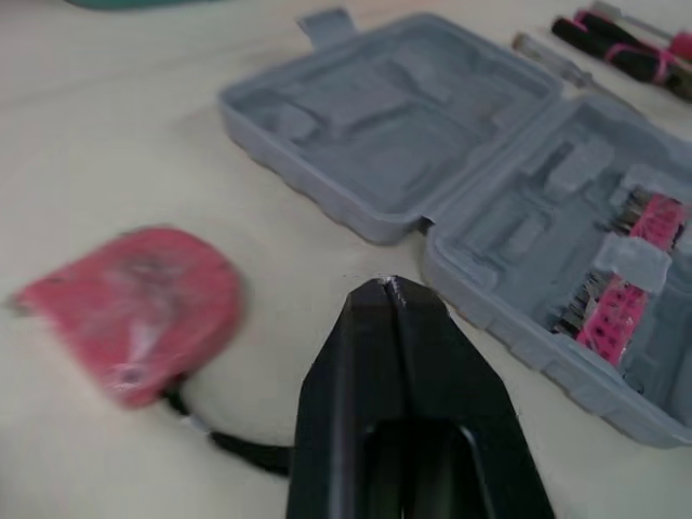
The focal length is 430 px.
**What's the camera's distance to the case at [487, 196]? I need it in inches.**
Roughly 8.0 inches.

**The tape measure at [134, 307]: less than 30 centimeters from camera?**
Yes

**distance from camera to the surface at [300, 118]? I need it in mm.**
237 millimeters from the camera.

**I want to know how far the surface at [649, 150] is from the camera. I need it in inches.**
It's roughly 10.5 inches from the lens.

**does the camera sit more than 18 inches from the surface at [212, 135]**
No

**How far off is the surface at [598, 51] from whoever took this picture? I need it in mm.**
It's roughly 357 millimeters from the lens.

